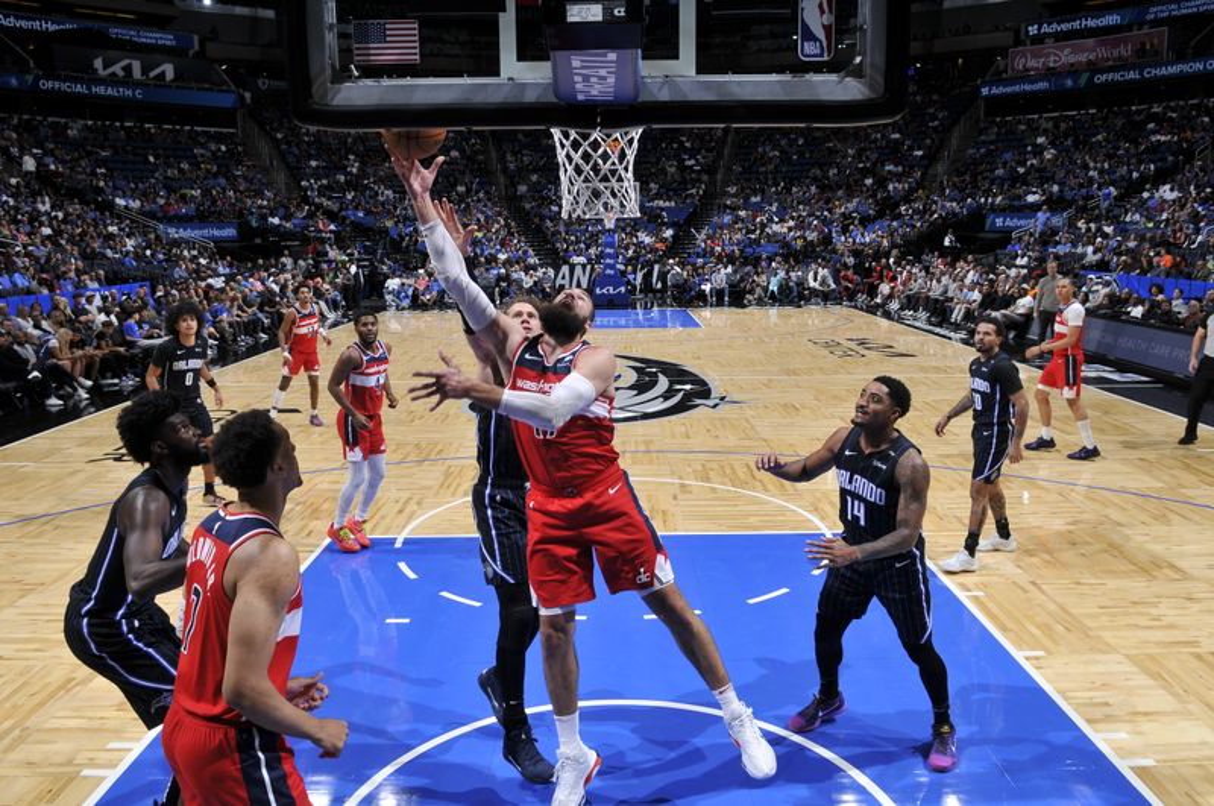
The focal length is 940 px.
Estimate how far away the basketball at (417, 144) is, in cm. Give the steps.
Edges: (380, 136), (446, 135)
Physical span ≈ 31.8 cm
Apparent span = √((446 - 380)² + (136 - 135)²) = 66 px
Depth = focal length × physical span / apparent span = 940 × 31.8 / 66 = 452.9 cm
